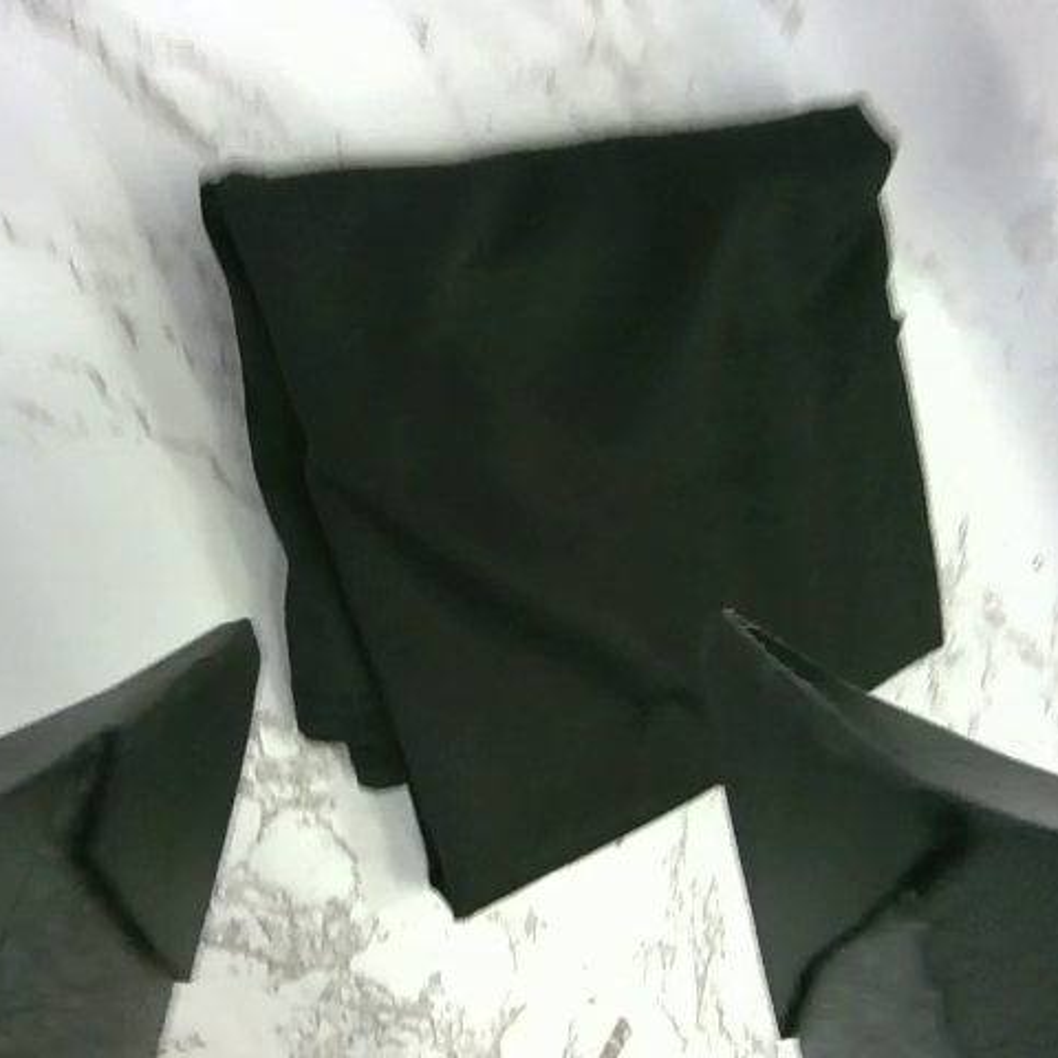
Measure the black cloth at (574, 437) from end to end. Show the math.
True size ≈ 21.0 cm
Endpoints: (543, 148), (617, 836)
Apparent size = √((617 - 543)² + (836 - 148)²) = 692 px
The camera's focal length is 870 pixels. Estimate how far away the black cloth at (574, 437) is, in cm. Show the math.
Depth = focal length × true size / apparent size = 870 × 21.0 / 692 = 26.4 cm
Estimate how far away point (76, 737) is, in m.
0.093
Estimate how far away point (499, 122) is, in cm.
26.6
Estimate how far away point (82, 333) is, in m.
0.215
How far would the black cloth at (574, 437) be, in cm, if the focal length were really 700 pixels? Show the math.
Depth = focal length × true size / apparent size = 700 × 21.0 / 692 = 21.2 cm
